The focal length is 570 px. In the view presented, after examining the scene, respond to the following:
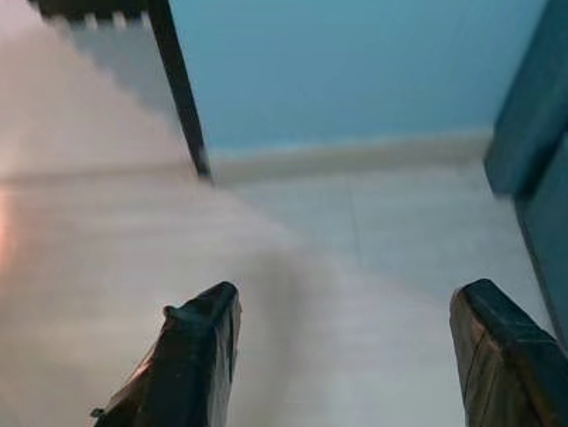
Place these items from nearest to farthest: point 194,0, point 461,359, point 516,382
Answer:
1. point 516,382
2. point 461,359
3. point 194,0

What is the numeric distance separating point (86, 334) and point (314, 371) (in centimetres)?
31.3

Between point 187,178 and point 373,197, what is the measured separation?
0.284 m

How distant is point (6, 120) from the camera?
3.079 ft

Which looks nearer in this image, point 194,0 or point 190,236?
point 194,0

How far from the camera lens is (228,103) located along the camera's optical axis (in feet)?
2.445

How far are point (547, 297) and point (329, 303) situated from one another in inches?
11.42

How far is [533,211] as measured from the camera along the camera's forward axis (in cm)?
75.3

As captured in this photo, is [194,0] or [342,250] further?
[342,250]

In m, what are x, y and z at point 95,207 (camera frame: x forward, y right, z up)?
(0.856, -0.281, 0.009)

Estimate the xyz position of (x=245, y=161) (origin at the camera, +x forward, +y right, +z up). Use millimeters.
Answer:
(838, -57, 75)

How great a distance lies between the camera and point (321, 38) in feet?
2.174

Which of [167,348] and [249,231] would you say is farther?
[249,231]

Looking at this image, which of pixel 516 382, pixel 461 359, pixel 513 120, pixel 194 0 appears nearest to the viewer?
pixel 516 382

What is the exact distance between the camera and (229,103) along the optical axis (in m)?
0.746

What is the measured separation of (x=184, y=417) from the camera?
0.065 metres

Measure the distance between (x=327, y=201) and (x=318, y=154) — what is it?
0.231ft

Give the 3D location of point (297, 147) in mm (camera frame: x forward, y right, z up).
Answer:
(827, 19, 94)

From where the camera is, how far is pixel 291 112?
76.8cm

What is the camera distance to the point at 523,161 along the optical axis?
2.448 ft

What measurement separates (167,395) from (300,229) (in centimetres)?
76.2

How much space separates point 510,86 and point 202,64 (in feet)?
1.307

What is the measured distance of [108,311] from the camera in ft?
2.573
